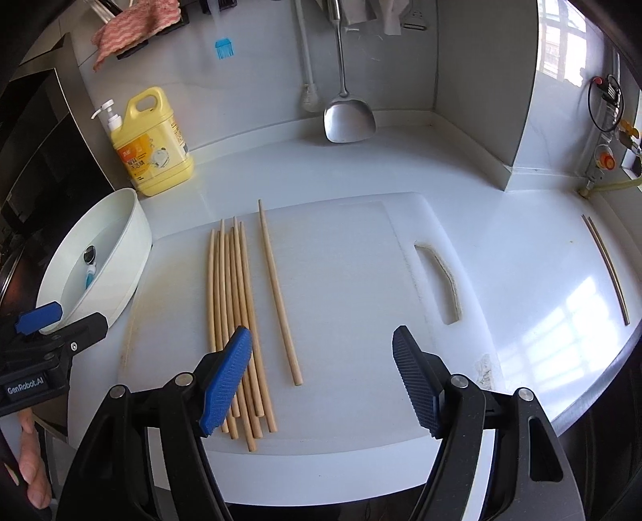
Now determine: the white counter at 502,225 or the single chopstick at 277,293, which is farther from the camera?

Looks like the white counter.

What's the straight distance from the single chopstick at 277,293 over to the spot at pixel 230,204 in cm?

Roughly 18.8 cm.

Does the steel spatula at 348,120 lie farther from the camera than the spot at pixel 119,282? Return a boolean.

true

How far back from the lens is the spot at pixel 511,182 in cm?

It's about 29.0 cm away.

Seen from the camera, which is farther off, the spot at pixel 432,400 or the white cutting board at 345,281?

That's the white cutting board at 345,281.

